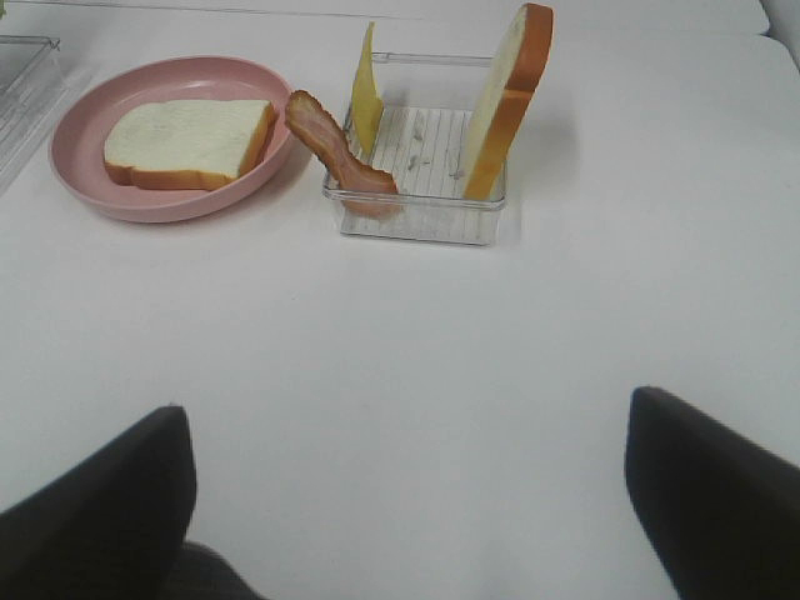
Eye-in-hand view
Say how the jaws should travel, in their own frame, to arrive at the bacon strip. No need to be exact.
6 cm left / 2 cm up / 35 cm forward

